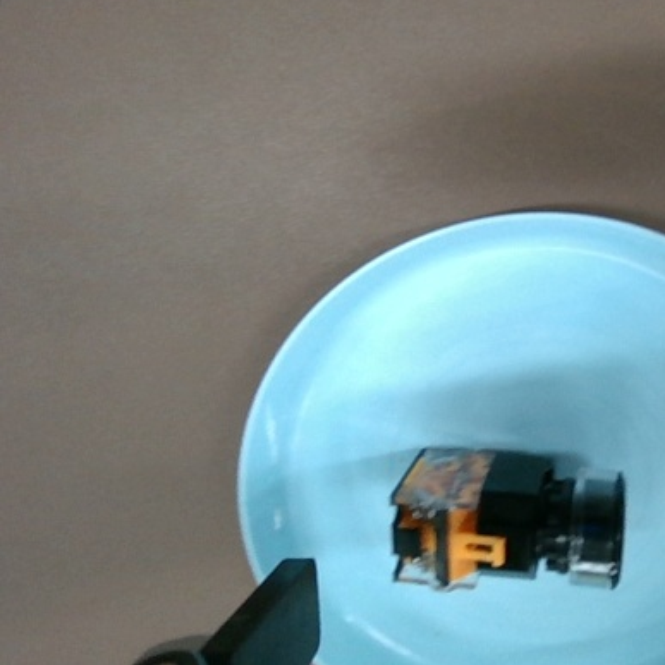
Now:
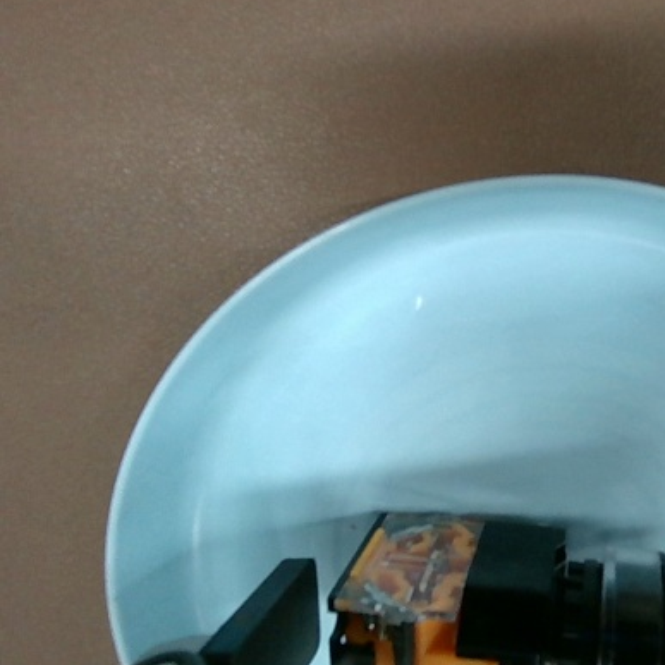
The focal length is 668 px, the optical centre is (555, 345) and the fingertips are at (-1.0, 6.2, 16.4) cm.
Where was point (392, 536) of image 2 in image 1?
[431, 462]
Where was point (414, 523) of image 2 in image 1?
[445, 454]
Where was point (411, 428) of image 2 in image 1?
[444, 386]
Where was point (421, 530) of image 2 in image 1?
[450, 459]
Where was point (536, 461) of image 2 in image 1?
[532, 410]
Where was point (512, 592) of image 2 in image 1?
[513, 494]
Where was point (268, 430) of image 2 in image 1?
[345, 389]
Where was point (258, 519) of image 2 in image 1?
[338, 454]
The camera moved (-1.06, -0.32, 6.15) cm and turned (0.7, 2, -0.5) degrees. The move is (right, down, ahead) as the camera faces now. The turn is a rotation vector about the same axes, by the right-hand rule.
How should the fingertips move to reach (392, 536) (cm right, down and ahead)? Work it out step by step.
Same point in image 1: (431, 462)
Lens distortion: small
Without the rotation = (431, 462) rotated by (-0.7, -2, 0.5) degrees = (405, 470)
Shift in y = 470 - 536 = -66 px
Pixels from centre = 470 - 345 = 125 px
Depth = (focal length × move down - pixels from centre × move ahead) / shift = (668 × (-0.32) - 125 × 6.15) / (-66) = (-213.76 - 768.75) / (-66) = -982.51 / (-66) = 14.9 cm
Right of the camera = (x - centre x) × depth / focal length = (392 - 555) × 14.9 / 668 = -3.6 cm
Down from the camera = (y - centre y) × depth / focal length = (536 - 345) × 14.9 / 668 = 4.3 cm
Offset = (right, down, depth) - fingertips = (-3.6, 4.3, 14.9) - (-1.0, 6.2, 16.4) = (-2.6, -1.9, -1.5) cm
Would the fingertips close on that exact spot? no
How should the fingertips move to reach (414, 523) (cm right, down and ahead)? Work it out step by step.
Same point in image 1: (445, 454)
Lens distortion: small
Without the rotation = (445, 454) rotated by (-0.7, -2, 0.5) degrees = (420, 462)
Shift in y = 462 - 523 = -61 px
Pixels from centre = 462 - 345 = 117 px
Depth = (focal length × move down - pixels from centre × move ahead) / shift = (668 × (-0.32) - 117 × 6.15) / (-61) = (-213.76 - 719.55) / (-61) = -933.31 / (-61) = 15.3 cm
Right of the camera = (x - centre x) × depth / focal length = (414 - 555) × 15.3 / 668 = -3.2 cm
Down from the camera = (y - centre y) × depth / focal length = (523 - 345) × 15.3 / 668 = 4.1 cm
Offset = (right, down, depth) - fingertips = (-3.2, 4.1, 15.3) - (-1.0, 6.2, 16.4) = (-2.2, -2.1, -1.1) cm
Would the fingertips close on that exact spot? no
